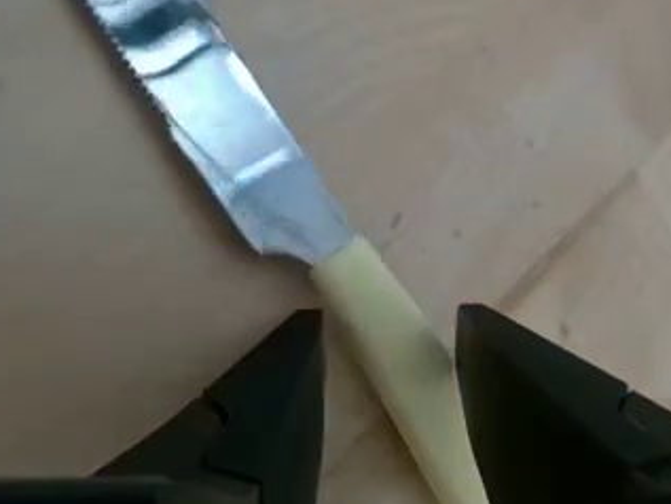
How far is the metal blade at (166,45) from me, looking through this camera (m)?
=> 0.099 m.
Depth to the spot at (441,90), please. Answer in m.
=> 0.125 m.
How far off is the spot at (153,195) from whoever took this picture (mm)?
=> 99 mm.
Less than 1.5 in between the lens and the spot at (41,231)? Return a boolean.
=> False
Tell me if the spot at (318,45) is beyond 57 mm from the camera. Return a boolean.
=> True
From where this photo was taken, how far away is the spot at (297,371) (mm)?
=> 81 mm.
